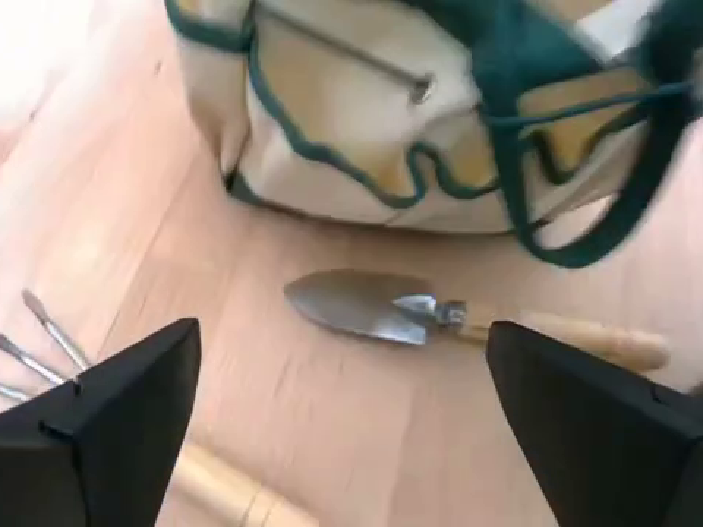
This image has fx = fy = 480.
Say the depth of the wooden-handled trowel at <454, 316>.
Around 221 mm.
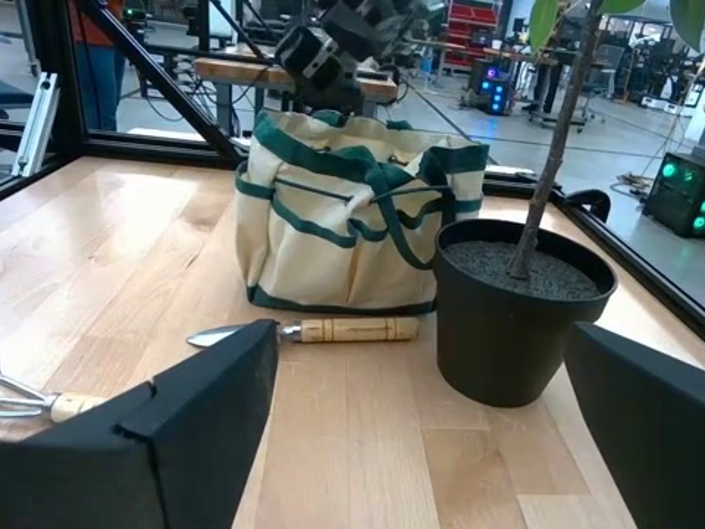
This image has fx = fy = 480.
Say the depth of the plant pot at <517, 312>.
Around 270 mm.
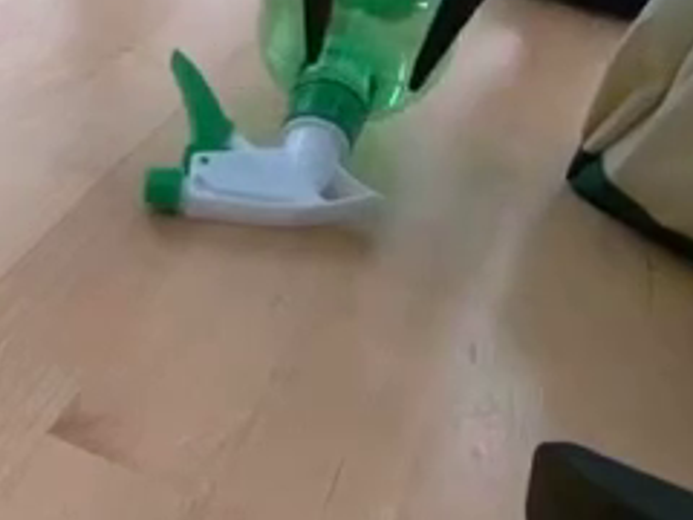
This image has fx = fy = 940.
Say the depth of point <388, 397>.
Around 288 mm.
